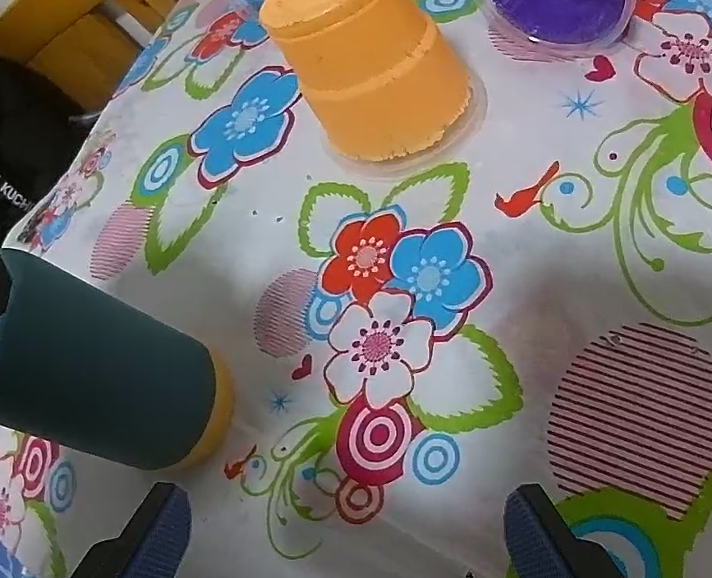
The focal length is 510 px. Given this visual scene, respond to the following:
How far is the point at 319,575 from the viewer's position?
14.8 cm

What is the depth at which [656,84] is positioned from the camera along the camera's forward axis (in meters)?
0.176

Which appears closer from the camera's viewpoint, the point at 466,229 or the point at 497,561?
the point at 497,561

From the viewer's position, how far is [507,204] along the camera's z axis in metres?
0.181

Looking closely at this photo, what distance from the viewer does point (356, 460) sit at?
16.2 cm

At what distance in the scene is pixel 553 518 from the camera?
0.091m

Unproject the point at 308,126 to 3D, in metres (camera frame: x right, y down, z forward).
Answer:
(-0.024, -0.085, 0.255)

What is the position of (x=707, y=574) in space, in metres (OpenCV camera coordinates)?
(0.099, 0.074, 0.098)

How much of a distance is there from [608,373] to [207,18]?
1.452 ft

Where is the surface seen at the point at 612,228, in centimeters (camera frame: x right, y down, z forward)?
(8.8, -2.3, 15.9)

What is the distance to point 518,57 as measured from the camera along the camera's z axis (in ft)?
0.704

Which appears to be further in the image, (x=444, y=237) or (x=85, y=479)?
(x=85, y=479)

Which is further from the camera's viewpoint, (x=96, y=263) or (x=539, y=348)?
(x=96, y=263)

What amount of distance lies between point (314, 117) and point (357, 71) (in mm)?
88

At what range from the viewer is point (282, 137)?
260 mm

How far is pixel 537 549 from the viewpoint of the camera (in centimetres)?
8.8

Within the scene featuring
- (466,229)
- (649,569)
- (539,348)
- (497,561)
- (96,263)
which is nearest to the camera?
(649,569)

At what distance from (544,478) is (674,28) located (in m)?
0.215

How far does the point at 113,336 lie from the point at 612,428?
0.508ft

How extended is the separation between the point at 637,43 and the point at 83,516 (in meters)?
0.351

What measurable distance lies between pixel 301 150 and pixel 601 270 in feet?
0.511

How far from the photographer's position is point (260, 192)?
0.247m

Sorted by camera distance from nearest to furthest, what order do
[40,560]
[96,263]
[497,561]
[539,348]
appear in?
[497,561]
[539,348]
[40,560]
[96,263]
